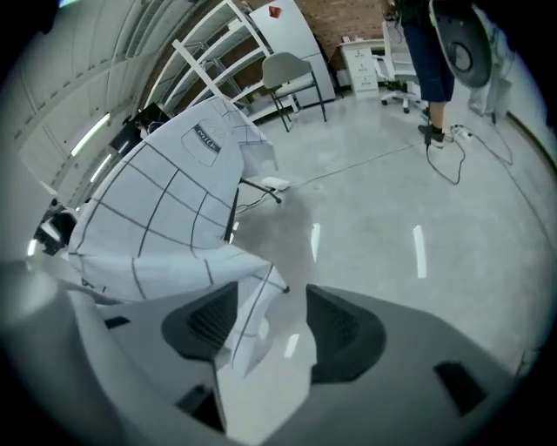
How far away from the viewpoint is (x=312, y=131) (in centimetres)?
109.5

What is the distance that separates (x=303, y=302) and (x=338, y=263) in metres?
0.224

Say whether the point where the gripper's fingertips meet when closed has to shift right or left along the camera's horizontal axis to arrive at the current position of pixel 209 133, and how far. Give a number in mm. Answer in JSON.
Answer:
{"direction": "left", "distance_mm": 144}

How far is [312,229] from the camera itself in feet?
2.102

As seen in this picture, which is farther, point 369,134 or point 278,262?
point 369,134

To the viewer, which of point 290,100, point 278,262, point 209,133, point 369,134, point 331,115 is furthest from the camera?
point 290,100

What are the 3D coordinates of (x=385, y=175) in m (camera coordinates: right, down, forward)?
(0.632, -0.258, 0.568)

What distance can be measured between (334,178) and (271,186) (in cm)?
42.3

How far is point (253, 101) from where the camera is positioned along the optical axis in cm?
195.7

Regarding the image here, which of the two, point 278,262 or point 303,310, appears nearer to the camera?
point 303,310

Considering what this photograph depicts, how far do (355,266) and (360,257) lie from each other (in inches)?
1.83

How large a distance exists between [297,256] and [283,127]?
1595mm

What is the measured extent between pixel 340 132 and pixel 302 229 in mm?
936

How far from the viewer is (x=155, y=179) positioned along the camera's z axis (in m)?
0.151

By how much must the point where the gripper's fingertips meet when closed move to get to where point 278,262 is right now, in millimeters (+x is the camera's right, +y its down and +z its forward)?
(38, 151, 535)

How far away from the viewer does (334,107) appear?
1.194 meters

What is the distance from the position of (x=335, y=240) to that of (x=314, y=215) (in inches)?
6.95

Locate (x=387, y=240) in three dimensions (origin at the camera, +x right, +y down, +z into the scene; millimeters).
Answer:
(488, 79, 444)

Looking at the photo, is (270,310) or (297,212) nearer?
(270,310)

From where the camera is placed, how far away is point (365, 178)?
0.627 meters

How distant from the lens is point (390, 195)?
51.6 centimetres

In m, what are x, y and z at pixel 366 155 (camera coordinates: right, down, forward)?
(0.617, -0.433, 0.688)

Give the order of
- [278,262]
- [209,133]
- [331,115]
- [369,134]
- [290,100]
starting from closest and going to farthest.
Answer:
[209,133] < [278,262] < [369,134] < [331,115] < [290,100]

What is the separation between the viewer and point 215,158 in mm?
265

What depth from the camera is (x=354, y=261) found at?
47.8 cm

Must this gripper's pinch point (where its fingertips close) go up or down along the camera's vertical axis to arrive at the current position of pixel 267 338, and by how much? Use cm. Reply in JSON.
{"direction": "down", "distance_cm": 47.1}

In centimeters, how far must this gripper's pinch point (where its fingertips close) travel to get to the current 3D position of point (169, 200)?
18.2
